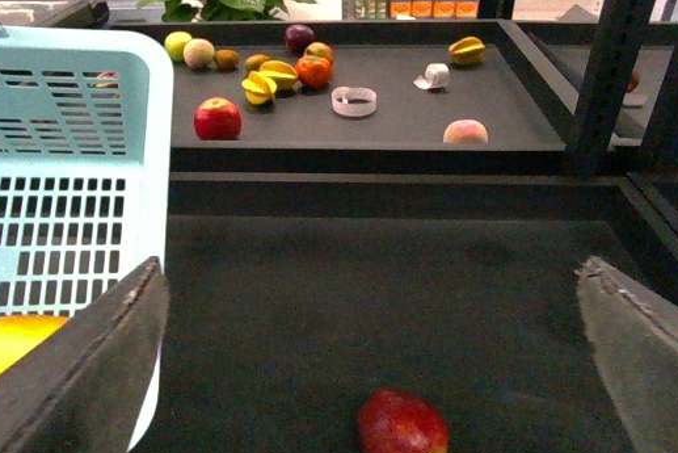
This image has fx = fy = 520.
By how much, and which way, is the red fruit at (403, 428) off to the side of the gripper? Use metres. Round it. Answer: 0.07m to the right
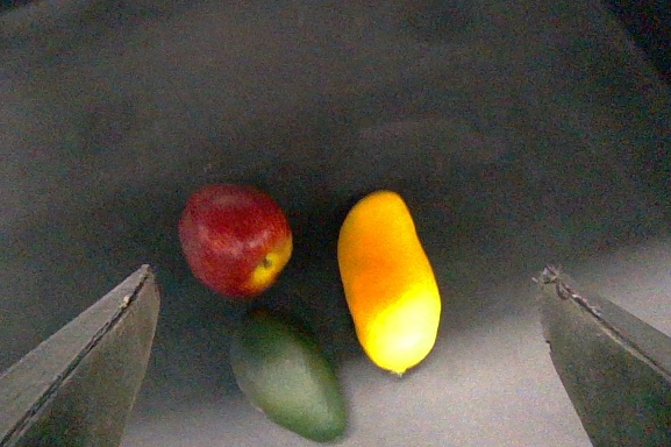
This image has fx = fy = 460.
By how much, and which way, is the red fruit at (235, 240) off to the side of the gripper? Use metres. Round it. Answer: 0.05m to the left
